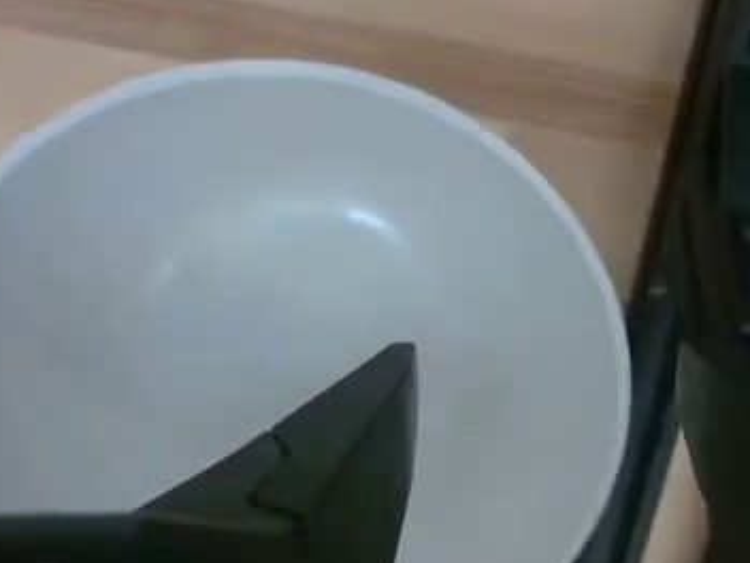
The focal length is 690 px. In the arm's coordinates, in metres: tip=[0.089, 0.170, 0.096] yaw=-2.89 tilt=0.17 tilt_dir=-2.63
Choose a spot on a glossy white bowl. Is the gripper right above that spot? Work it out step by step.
Glossy white bowl: at (226, 286)
Where the gripper would land: (474, 232)
Gap right in the picture ≈ -0.067 m
Gap up in the picture ≈ -0.021 m
Picture right, in the arm's axes = (cos(yaw), sin(yaw)) = (cos(-2.89), sin(-2.89)) = (-0.969, -0.249)
Picture up, in the arm's axes = (-sin(yaw), cos(yaw)) = (0.249, -0.969)
Move = gap right × picture right + gap up × picture up = -0.067 × (-0.969, -0.249) + (-0.021) × (0.249, -0.969) = (0.060, 0.037) m
Target = tip + move = (0.089, 0.170) + (0.060, 0.037) = (0.149, 0.207) m
Distance to move = √(0.060² + 0.037²) = 0.070 m
Lined up (within 0.02 m)? 0.070 ≥ 0.02, so no
